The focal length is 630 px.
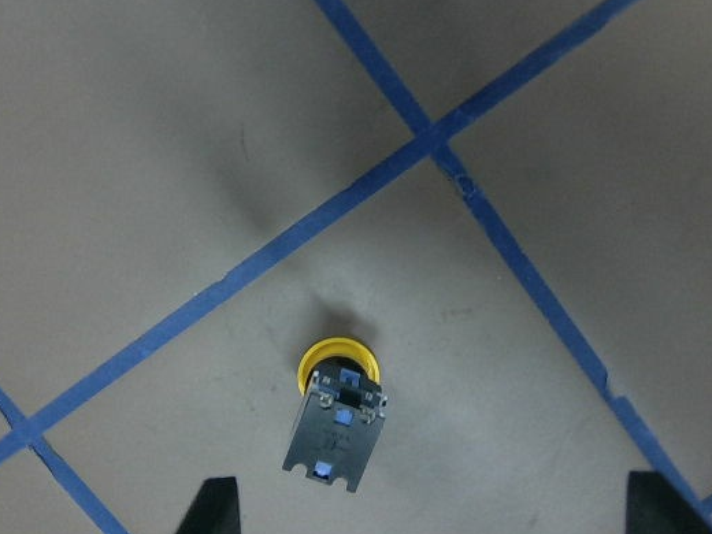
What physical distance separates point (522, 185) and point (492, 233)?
2.7cm

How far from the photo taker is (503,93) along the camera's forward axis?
0.959 feet

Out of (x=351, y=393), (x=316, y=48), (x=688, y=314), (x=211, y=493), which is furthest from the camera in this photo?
(x=688, y=314)

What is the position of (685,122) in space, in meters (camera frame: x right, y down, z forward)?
(0.156, -0.068, 0.294)

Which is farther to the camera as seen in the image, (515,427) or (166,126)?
(515,427)

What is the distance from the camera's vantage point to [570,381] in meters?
0.316

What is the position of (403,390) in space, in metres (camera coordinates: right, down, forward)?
(0.024, 0.062, 0.316)

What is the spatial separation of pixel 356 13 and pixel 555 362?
19.2 centimetres

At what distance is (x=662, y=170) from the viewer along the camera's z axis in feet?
0.977

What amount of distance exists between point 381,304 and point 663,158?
0.152 m

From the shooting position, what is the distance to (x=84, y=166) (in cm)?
29.8

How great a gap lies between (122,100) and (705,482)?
346 millimetres

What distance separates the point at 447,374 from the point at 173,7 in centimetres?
21.4

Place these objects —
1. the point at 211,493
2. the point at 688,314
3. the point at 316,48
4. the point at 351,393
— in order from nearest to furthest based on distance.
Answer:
the point at 211,493
the point at 351,393
the point at 316,48
the point at 688,314

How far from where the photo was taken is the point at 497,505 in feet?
1.072

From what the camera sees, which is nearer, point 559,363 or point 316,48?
point 316,48

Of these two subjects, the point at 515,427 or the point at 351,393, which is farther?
the point at 515,427

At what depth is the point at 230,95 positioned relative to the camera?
0.960ft

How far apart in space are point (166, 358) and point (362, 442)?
121mm

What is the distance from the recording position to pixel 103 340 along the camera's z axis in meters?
0.312

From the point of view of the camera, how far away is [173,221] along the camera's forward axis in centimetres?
30.2

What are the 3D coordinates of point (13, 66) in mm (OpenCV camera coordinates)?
(-155, -91, 291)

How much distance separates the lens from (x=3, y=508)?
326 mm
